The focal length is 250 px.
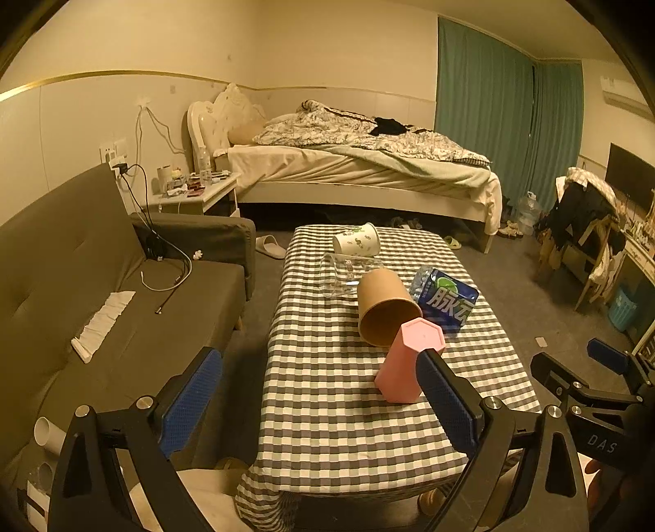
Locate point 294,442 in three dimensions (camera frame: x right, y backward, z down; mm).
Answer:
(-26, -230, 174)

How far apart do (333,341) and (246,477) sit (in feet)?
0.72

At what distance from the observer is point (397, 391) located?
0.26m

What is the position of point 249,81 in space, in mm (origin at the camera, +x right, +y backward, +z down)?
(-743, -2038, -2175)

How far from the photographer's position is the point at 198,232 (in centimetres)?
84.1

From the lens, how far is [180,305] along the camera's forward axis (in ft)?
2.24

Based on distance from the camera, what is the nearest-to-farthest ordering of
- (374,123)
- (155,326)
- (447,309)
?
(447,309), (155,326), (374,123)

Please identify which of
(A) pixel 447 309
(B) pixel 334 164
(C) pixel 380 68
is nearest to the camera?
(A) pixel 447 309

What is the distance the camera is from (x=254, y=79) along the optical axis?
2130mm

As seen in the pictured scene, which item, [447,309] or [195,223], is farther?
[195,223]

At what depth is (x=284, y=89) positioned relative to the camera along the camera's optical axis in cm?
223.8

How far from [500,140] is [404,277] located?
11.290 ft

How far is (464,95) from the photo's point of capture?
206.4cm

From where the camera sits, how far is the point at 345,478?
0.20 m

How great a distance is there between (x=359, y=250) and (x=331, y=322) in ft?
0.58

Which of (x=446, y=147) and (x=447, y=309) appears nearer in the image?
(x=447, y=309)

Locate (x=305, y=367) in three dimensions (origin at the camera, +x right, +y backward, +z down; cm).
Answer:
(-1.6, -31.2, 11.2)

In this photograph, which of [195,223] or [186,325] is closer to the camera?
[186,325]

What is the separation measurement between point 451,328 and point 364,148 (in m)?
1.34

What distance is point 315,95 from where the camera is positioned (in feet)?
7.47

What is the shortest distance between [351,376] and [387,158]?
54.46 inches

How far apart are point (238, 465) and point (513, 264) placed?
2129 millimetres

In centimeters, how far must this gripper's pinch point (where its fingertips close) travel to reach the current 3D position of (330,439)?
17.3

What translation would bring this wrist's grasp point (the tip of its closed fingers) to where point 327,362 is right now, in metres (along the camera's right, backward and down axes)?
(0.013, -0.188, 0.073)

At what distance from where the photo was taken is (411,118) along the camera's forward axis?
2338 millimetres

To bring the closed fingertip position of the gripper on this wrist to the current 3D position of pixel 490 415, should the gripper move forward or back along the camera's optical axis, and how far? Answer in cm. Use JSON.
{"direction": "back", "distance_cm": 7.3}

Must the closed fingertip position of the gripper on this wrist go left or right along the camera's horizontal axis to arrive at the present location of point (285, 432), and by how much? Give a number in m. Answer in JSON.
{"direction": "left", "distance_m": 0.036}
